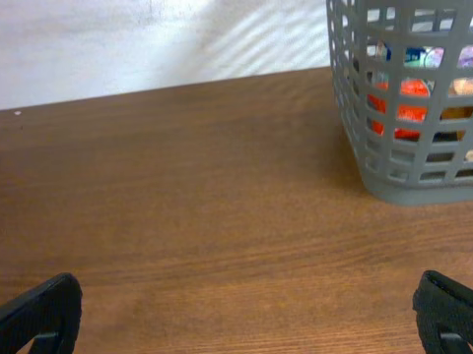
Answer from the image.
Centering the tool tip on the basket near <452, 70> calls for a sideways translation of 5.1 inches to the right.
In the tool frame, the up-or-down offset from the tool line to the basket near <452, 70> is 1.7 inches up.
